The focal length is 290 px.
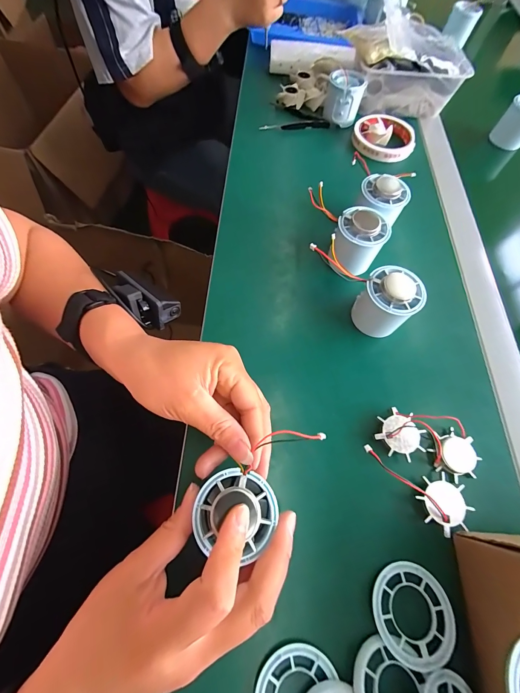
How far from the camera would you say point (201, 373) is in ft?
0.676

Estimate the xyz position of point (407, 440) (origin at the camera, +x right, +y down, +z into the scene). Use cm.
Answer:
(13.0, 8.3, 25.4)

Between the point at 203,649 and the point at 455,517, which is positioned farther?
the point at 455,517

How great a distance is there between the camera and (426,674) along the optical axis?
0.621 feet

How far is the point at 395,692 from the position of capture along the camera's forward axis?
0.621 ft

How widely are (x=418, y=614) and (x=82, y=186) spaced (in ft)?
4.039

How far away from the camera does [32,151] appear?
2.653 ft

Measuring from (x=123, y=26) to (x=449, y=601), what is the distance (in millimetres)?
790

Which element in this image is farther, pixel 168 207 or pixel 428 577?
pixel 168 207

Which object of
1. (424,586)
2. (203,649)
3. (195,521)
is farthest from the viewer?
(424,586)

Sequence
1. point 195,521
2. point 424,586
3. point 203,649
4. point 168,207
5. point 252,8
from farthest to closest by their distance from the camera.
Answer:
point 168,207
point 252,8
point 424,586
point 195,521
point 203,649

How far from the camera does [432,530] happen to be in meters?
0.236

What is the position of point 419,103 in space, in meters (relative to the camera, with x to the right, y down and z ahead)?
(0.252, -0.383, 0.453)

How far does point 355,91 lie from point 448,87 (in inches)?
5.94

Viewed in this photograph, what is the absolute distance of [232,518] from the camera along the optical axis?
6.77 inches

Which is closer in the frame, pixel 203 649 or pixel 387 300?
pixel 203 649

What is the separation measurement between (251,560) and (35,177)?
1176mm

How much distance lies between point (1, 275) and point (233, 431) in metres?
0.219

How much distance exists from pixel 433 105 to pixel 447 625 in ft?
2.133

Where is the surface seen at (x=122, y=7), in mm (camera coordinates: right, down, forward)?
(-201, -498, 423)

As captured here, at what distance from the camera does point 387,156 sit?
0.421 m

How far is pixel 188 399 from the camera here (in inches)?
7.84

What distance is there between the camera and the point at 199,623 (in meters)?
0.141
